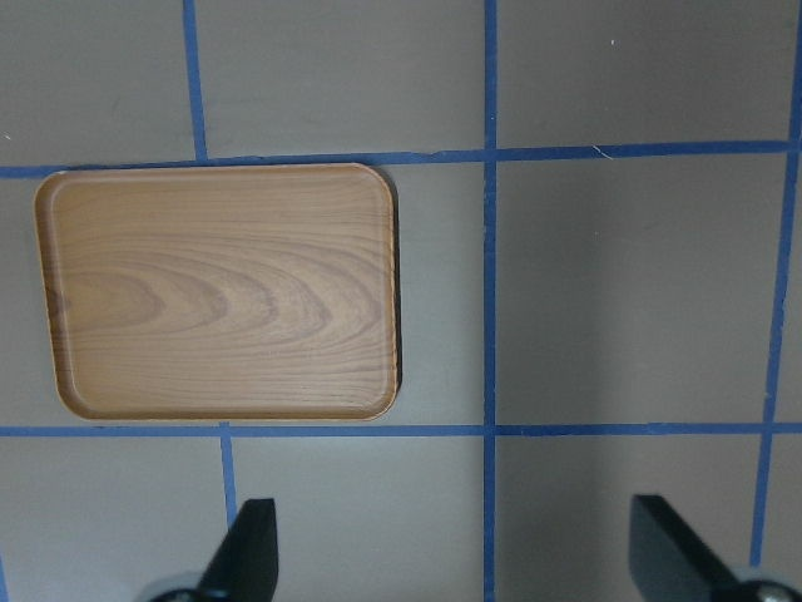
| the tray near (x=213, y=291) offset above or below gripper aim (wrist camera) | 0.028 m up. |
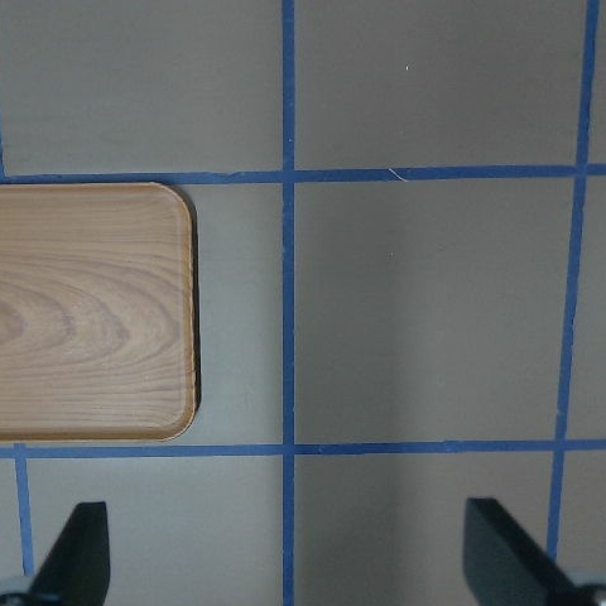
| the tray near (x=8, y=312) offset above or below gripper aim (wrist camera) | 0.012 m up. |
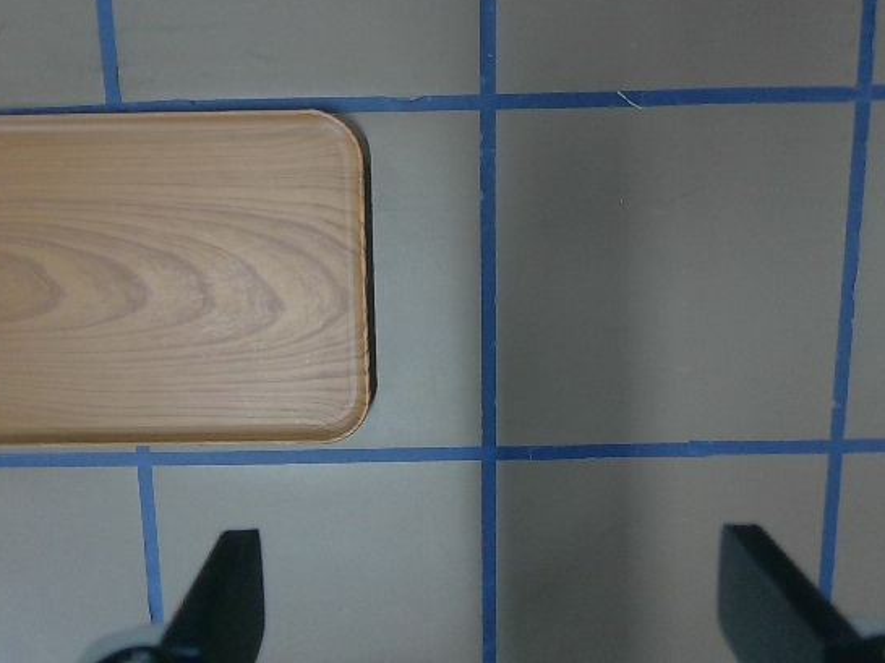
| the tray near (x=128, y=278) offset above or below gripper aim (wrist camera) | 0.017 m up. |
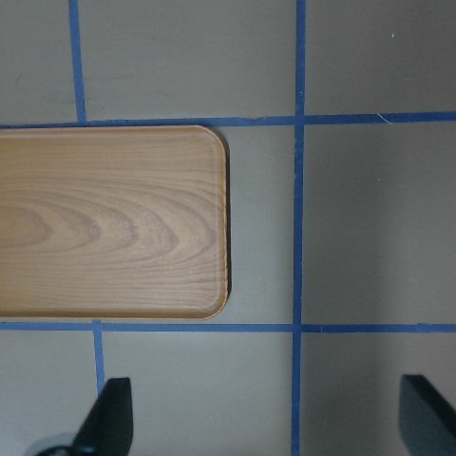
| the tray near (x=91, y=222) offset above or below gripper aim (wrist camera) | 0.025 m up. |
